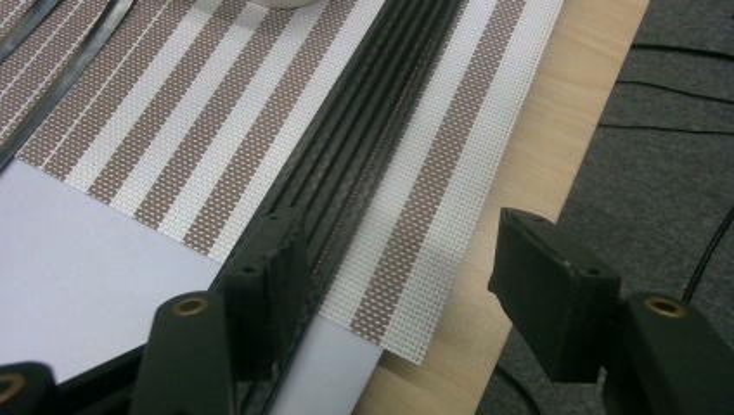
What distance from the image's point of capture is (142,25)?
0.167 metres

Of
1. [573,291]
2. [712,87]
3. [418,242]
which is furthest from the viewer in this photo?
[712,87]

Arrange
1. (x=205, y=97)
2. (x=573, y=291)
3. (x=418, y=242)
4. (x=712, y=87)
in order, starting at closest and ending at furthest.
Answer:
(x=573, y=291)
(x=418, y=242)
(x=205, y=97)
(x=712, y=87)

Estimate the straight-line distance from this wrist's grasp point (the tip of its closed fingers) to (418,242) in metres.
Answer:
0.025

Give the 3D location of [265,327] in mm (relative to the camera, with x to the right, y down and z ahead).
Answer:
(-19, 22, 69)

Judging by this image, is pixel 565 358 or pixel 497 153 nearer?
pixel 565 358

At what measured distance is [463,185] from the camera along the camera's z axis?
0.140 metres

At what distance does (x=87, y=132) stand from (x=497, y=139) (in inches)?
6.48

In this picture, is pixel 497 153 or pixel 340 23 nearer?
pixel 497 153

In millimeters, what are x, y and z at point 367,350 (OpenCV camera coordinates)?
(0, 47, 125)

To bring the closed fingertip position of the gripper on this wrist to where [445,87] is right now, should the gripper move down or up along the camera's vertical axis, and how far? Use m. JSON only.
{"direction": "up", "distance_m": 0.056}

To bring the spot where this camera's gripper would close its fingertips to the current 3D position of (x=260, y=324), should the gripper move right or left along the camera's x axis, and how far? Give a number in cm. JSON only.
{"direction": "left", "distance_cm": 2.8}

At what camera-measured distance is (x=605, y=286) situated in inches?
2.59

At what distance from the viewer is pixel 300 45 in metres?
0.161

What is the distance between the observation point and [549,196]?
157mm

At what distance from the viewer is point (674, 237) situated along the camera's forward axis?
77.3cm

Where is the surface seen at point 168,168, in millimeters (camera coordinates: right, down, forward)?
(-77, -15, 146)

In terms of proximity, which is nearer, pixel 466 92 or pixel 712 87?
pixel 466 92

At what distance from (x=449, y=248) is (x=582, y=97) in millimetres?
102

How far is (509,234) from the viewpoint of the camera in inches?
3.47

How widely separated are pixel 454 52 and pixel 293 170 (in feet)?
0.276

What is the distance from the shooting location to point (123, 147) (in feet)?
0.490

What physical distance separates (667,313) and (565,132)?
4.76 inches

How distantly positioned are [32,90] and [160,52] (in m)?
0.056

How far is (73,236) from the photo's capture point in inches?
5.48

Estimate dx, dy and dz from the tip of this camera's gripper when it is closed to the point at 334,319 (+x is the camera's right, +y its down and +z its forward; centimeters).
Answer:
(-2.0, 3.1, 1.5)

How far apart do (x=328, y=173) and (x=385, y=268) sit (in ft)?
0.133
